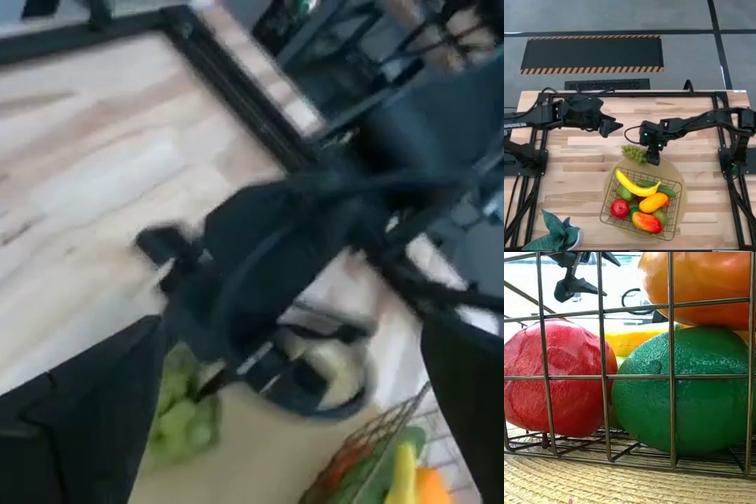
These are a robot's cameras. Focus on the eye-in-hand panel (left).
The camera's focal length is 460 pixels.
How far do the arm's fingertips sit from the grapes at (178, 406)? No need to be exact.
~27 cm
